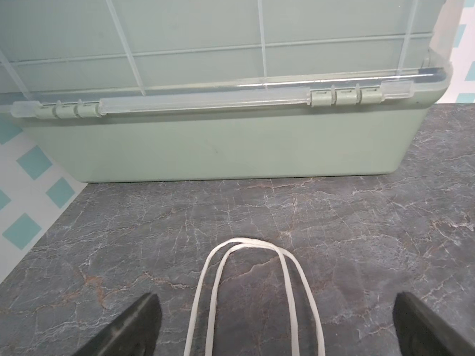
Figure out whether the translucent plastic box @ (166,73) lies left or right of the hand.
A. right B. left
B. left
